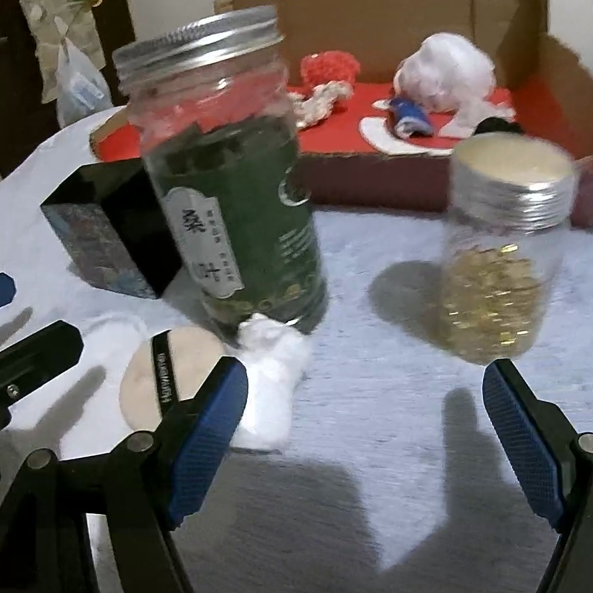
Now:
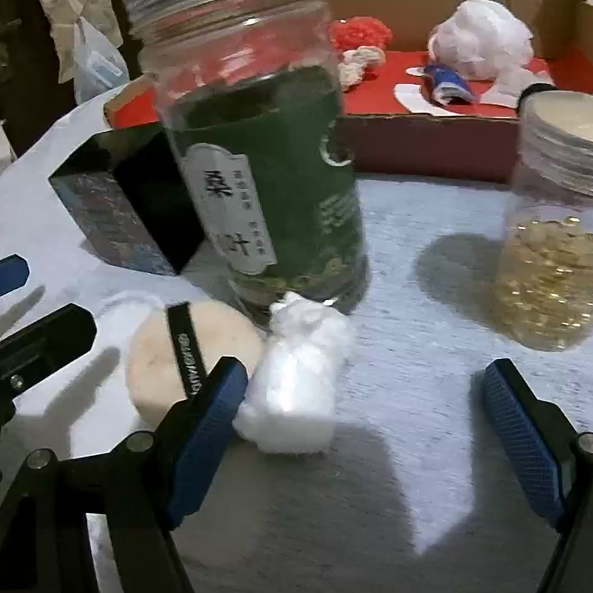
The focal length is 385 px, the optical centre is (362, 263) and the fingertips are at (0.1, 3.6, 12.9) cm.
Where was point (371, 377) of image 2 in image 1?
[325, 388]
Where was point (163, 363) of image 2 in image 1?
[145, 377]
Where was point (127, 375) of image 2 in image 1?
[113, 388]
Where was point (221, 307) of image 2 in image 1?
[196, 326]
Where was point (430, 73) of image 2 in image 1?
[394, 106]
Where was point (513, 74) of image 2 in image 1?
[472, 107]
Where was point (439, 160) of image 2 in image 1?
[394, 193]
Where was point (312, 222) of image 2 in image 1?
[273, 254]
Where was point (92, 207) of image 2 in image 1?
[80, 234]
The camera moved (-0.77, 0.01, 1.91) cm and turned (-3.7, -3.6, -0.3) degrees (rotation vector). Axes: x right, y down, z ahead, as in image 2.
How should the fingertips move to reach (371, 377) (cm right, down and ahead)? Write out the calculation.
Same point in image 1: (325, 388)
Lens distortion: too large to triangulate
Estimated depth: about 12.4 cm
Right of the camera = (x - centre x) * depth / focal length = (371 - 362) * 12.4 / 385 = 0.3 cm
Down from the camera = (y - centre y) * depth / focal length = (377 - 263) * 12.4 / 385 = 3.7 cm
From the fingertips = (right, down, depth) - fingertips = (0.3, 3.7, 12.4) - (0.1, 3.6, 12.9) = (0.2, 0.1, -0.5) cm
Would closing now pinch that exact spot? yes
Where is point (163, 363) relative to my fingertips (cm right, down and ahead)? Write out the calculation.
Same point in image 1: (145, 377)
Lens distortion: too large to triangulate
Estimated depth: about 12.3 cm
Right of the camera: about -7.2 cm
Down from the camera: about 3.6 cm
From the fingertips = (right, down, depth) - fingertips = (-7.2, 3.6, 12.3) - (0.1, 3.6, 12.9) = (-7.3, 0.0, -0.6) cm
Would closing now pinch that exact spot? no
